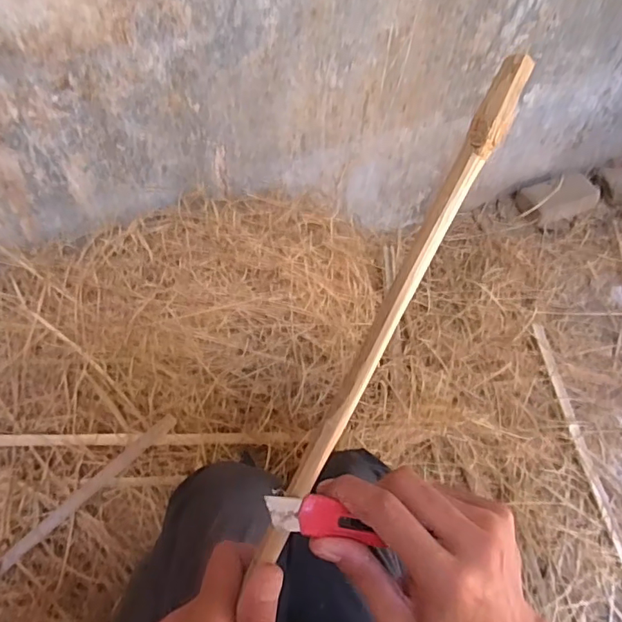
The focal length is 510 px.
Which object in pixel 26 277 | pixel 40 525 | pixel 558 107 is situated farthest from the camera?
pixel 558 107

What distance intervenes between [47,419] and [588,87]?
4.476ft

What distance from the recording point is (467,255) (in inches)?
50.08

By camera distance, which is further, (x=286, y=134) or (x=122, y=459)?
(x=286, y=134)

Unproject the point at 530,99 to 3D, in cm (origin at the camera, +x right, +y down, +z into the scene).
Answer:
(49.8, -47.9, 114.4)

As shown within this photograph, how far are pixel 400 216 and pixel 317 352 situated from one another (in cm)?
51.6

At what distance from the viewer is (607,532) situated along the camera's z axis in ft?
2.98

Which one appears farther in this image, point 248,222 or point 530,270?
point 530,270

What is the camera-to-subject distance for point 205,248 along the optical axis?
37.97 inches

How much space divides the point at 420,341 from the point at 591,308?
0.49m

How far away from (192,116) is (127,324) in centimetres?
39.0

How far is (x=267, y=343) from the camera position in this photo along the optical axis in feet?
3.18

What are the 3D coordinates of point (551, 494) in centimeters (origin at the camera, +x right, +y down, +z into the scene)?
(44.4, 33.8, 93.3)

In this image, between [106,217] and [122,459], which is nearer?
[122,459]

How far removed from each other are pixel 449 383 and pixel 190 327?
50.3cm

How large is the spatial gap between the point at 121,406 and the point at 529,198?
1.13m

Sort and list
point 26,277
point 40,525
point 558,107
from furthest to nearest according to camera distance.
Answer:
point 558,107
point 26,277
point 40,525

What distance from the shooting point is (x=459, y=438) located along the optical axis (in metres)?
0.94

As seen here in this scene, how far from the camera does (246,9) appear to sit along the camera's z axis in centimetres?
78.0

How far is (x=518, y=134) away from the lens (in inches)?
47.72

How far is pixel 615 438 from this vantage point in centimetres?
101.9

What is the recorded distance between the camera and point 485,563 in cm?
26.1

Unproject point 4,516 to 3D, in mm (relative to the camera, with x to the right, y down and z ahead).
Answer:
(-502, 337, 827)
